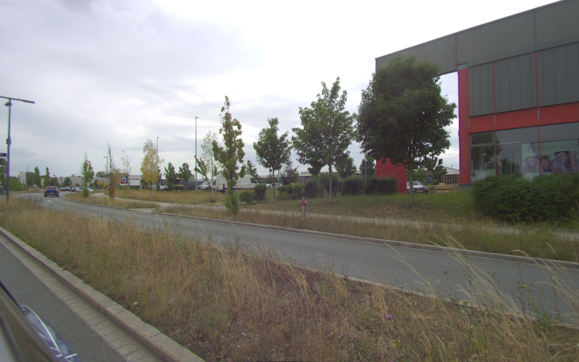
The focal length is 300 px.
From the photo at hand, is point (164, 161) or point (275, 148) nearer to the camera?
point (275, 148)

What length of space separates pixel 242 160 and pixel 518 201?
1219cm

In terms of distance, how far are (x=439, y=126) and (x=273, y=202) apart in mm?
12379

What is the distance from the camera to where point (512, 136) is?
78.3ft

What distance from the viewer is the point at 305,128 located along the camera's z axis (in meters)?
18.5

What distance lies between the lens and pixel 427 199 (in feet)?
56.8

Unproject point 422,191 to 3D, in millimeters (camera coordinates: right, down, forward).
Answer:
(10966, 870, 23942)

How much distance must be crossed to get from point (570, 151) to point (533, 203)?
990cm

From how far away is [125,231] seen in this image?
25.6 feet

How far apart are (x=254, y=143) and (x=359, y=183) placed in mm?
8979

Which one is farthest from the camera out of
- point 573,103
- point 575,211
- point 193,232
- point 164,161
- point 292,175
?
point 164,161

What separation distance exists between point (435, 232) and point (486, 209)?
793 cm

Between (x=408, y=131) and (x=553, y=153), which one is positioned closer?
(x=408, y=131)

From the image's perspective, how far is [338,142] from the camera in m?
20.0

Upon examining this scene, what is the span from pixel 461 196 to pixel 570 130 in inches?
467

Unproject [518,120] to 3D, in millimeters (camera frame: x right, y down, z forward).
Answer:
(14747, -3658, 19016)

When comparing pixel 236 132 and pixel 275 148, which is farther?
pixel 275 148

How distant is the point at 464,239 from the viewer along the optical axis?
26.0ft

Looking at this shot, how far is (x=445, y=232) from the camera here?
8.40 m

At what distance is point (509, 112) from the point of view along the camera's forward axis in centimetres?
1932

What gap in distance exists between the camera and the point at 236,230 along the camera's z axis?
11.1 meters

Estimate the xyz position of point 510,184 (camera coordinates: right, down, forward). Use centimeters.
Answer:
(954, 17, 1276)

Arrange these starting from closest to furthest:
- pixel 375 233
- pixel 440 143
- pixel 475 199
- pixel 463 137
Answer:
pixel 375 233
pixel 440 143
pixel 475 199
pixel 463 137
